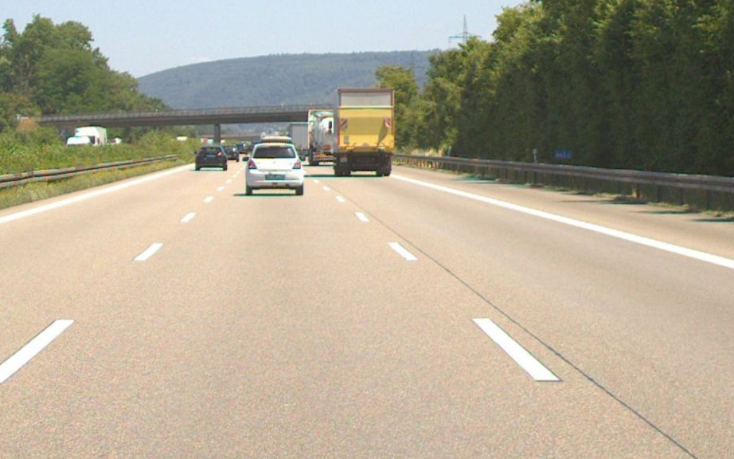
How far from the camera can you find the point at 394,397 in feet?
53.1

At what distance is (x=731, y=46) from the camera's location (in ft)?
249

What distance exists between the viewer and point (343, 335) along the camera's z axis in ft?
68.8

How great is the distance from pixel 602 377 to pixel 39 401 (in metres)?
3.82

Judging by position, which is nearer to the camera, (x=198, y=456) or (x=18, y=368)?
(x=198, y=456)

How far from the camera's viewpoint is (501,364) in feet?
61.0

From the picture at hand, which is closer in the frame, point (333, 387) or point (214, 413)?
point (214, 413)

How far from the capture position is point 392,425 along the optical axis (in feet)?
48.2

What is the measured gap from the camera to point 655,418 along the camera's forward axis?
49.3 feet

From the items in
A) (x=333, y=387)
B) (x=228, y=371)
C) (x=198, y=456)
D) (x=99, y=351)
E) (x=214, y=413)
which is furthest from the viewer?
(x=99, y=351)

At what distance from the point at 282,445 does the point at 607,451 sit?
1.63m

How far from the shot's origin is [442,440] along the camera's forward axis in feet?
45.6

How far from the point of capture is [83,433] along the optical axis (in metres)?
14.3

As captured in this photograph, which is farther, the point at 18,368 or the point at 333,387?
the point at 18,368

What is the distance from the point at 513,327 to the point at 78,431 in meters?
8.29

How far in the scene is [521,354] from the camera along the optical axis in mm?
19431

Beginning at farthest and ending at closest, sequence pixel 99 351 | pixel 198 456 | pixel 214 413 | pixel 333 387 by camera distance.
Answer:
pixel 99 351 > pixel 333 387 > pixel 214 413 > pixel 198 456

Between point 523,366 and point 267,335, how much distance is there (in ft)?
10.5

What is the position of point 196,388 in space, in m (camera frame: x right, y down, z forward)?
(-1.05, 0.97, 16.73)

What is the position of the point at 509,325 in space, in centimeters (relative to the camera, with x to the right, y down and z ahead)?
(117, 78, 2244)

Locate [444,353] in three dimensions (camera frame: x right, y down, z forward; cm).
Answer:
(55, 88, 1958)

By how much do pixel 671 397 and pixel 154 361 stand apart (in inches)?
167

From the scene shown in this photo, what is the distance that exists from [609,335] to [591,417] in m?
5.99
